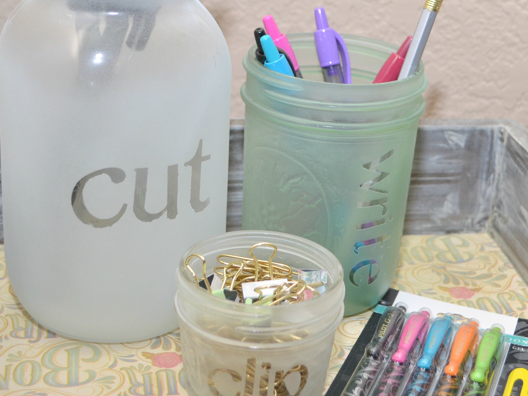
Measured side to side, is the mint green mason jar at pixel <333, 159> larger than 63 mm?
A) No B) Yes
Answer: B)
What's the minimum gripper opening that fits around the purple pen at pixel <331, 51>?
Answer: 14 mm
Length of the mint green mason jar at pixel <333, 159> (longest side)?
A) 134 mm B) 61 mm
Answer: A)
Tell me the distance between the camera and the pink pen at pixel <280, 41>.
A) 1084 mm B) 540 mm C) 4367 mm D) 2176 mm
Answer: B)
